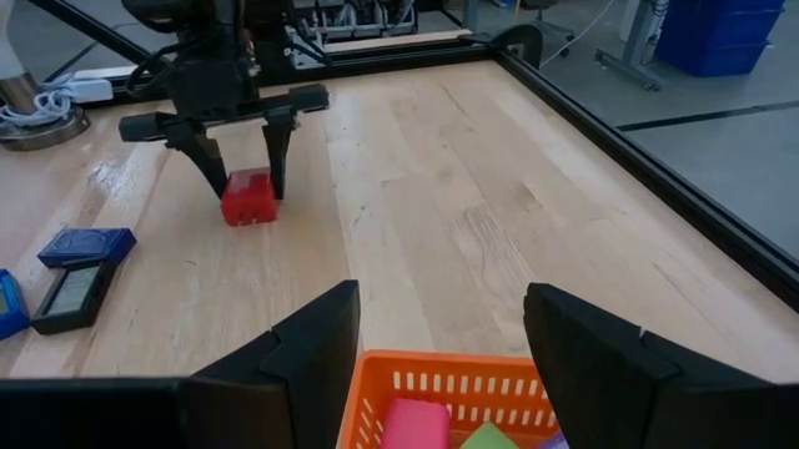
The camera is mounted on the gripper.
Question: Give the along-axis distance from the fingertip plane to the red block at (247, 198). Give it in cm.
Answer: Close to 25.5 cm.

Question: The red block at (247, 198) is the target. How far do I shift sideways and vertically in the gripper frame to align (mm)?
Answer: Move the gripper 151 mm to the left and 49 mm down.

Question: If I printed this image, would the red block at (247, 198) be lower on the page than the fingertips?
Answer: No.

